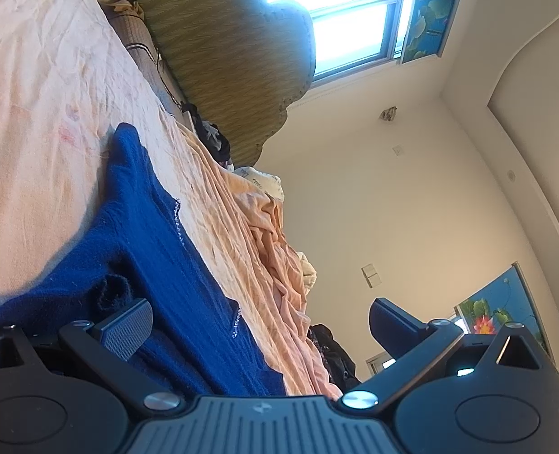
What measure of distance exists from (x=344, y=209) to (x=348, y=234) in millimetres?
204

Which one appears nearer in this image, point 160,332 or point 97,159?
point 160,332

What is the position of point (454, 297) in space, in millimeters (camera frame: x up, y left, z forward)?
(-553, -1382, 2375)

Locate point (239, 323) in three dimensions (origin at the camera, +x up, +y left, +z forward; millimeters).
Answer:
(-140, 57, 472)

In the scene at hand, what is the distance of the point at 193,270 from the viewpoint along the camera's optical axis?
35.2cm

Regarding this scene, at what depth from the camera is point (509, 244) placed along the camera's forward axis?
2.43m

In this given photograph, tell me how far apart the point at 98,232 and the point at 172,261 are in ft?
0.45

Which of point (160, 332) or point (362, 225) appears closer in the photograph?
point (160, 332)

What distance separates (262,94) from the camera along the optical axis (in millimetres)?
1901

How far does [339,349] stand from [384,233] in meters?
1.38

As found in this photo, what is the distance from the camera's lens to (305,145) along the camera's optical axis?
8.959ft

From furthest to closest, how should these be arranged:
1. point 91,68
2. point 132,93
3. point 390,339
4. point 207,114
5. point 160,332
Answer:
point 207,114 > point 132,93 > point 91,68 > point 160,332 > point 390,339

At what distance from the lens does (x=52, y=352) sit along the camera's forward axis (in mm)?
76

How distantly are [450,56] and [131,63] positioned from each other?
271.0cm

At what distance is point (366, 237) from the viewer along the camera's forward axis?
8.424ft

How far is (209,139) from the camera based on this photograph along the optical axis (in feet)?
4.32

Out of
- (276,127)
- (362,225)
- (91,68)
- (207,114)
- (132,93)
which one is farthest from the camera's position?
(362,225)

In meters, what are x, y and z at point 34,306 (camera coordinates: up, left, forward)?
(-0.029, 0.086, 0.095)

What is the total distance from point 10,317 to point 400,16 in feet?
7.59

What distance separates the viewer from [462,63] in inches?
90.71

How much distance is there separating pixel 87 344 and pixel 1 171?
3.46 inches

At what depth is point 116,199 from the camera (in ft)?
0.67

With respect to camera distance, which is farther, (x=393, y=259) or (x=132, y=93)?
(x=393, y=259)
